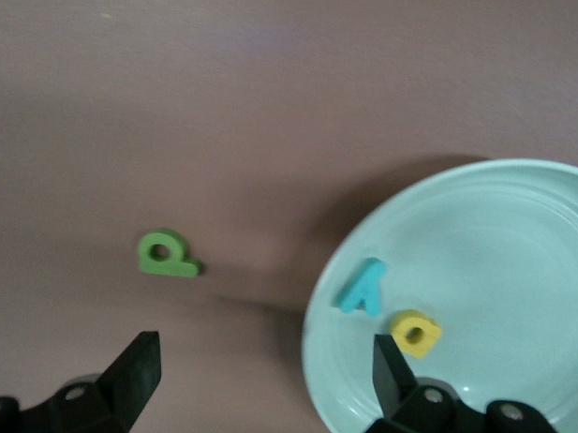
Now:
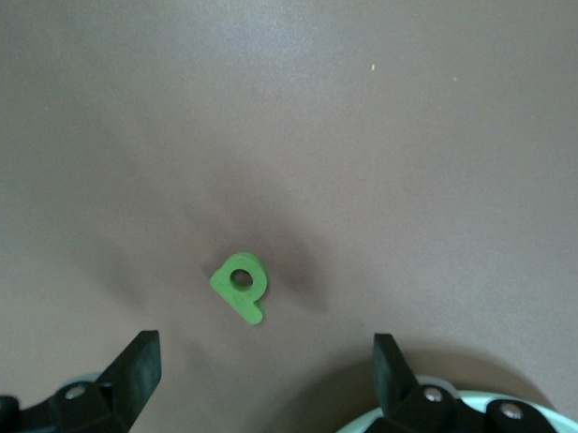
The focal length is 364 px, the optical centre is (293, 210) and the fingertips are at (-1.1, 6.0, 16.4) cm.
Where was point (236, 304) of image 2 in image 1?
[169, 271]
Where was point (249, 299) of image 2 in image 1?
[176, 261]
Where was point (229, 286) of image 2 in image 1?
[154, 263]
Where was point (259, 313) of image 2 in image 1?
[192, 266]
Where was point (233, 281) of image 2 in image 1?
[156, 256]
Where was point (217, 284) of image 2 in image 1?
[145, 267]
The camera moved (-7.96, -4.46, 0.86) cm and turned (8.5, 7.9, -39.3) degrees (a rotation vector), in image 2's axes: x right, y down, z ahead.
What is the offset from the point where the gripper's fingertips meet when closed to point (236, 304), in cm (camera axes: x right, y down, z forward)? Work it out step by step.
Match in image 1: (169, 271)
Lens distortion: small
Without the rotation = (169, 271) rotated by (-8.5, -7.9, 39.3) degrees = (80, 210)
Shift in x = 80 − 236 = -156 px
Pixels from centre = 80 − 293 = -213 px
Depth = (focal length × move right − pixels from centre × move ahead) / shift = (364 × (-7.96) − (-213) × 0.86) / (-156) = (-2897.44 − (-183.18)) / (-156) = -2714.26 / (-156) = 17.4 cm
Right of the camera = (x − centre x) × depth / focal length = (236 − 293) × 17.4 / 364 = -2.7 cm
Down from the camera = (y − centre y) × depth / focal length = (304 − 210) × 17.4 / 364 = 4.5 cm
From the fingertips = (right, down, depth) − fingertips = (-2.7, 4.5, 17.4) − (-1.1, 6.0, 16.4) = (-1.6, -1.5, 1.0) cm
Is that point where the fingertips would close? maybe
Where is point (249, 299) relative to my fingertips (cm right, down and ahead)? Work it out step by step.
Match in image 1: (176, 261)
Lens distortion: small
Without the rotation = (176, 261) rotated by (-8.5, -7.9, 39.3) degrees = (94, 207)
Shift in x = 94 − 249 = -155 px
Pixels from centre = 94 − 293 = -199 px
Depth = (focal length × move right − pixels from centre × move ahead) / shift = (364 × (-7.96) − (-199) × 0.86) / (-155) = (-2897.44 − (-171.14)) / (-155) = -2726.3 / (-155) = 17.6 cm
Right of the camera = (x − centre x) × depth / focal length = (249 − 293) × 17.6 / 364 = -2.1 cm
Down from the camera = (y − centre y) × depth / focal length = (299 − 210) × 17.6 / 364 = 4.3 cm
From the fingertips = (right, down, depth) − fingertips = (-2.1, 4.3, 17.6) − (-1.1, 6.0, 16.4) = (-1.0, -1.7, 1.2) cm
Is that point where the fingertips would close? maybe
